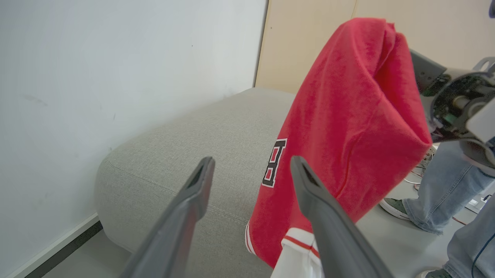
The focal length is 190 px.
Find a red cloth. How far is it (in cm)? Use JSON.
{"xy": [354, 128], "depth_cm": 12.9}
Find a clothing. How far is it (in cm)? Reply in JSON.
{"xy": [454, 180], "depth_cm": 59.7}
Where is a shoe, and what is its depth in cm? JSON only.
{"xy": [392, 205], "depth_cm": 83.2}
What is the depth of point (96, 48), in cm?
43.7
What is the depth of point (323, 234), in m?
0.070
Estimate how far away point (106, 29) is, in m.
0.446
